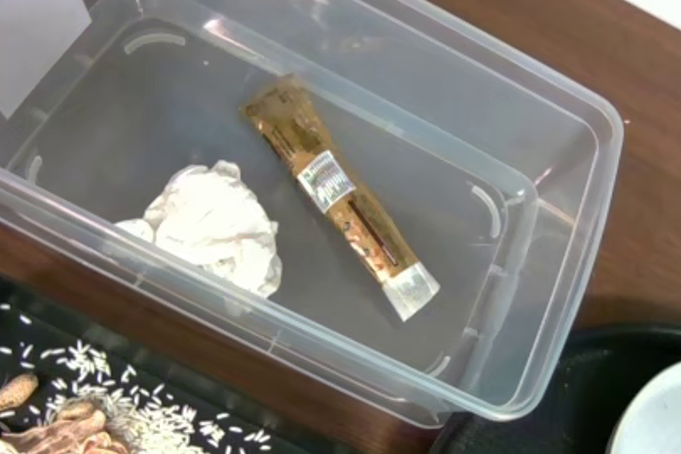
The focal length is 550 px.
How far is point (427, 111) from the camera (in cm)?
36.3
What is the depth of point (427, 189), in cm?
36.9
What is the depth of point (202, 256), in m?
0.282
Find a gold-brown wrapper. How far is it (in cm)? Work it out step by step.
Location: (281, 113)
Edge pixels: (325, 213), (363, 183)
Size in the image = sqrt((363 - 325)^2 + (213 - 183)^2) = 48 px
Real size ≈ 2.9 cm
Distance from the camera = focal length * real size / size in the image = 550 * 2.9 / 48 = 33.2 cm
